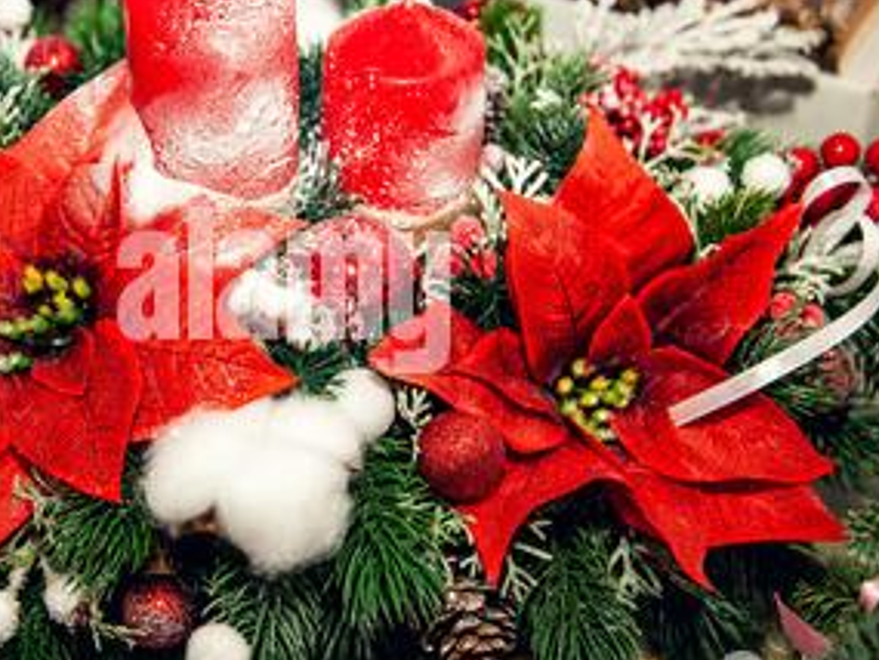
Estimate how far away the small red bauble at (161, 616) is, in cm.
68.5
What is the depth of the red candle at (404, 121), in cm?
72.5
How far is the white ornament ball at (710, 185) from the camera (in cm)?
79.5
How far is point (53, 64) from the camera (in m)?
0.863
